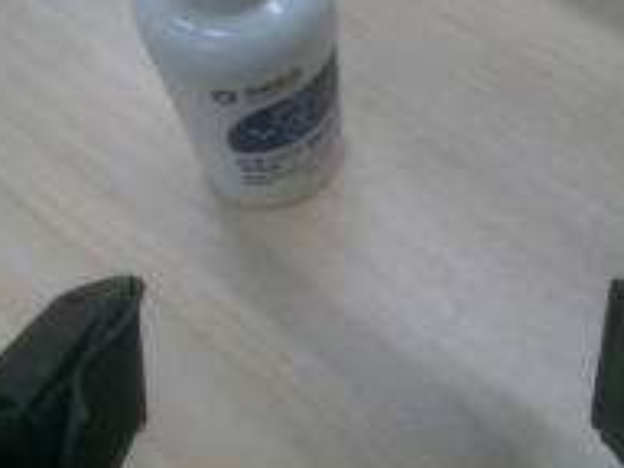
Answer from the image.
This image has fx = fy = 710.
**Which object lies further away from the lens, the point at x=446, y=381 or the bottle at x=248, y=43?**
The point at x=446, y=381, by depth.

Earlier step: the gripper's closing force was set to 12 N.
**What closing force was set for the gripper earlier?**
The closing force was set to 12 N.

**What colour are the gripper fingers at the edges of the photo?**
Black or very dark

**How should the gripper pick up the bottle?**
Close the fingers gently around the sides of its body and keep it upright while lifting.

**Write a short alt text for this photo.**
A small labelled bottle stands on a pale wood-grain surface, seen between dark gripper fingers.

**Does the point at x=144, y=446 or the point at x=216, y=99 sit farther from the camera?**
That's the point at x=144, y=446.

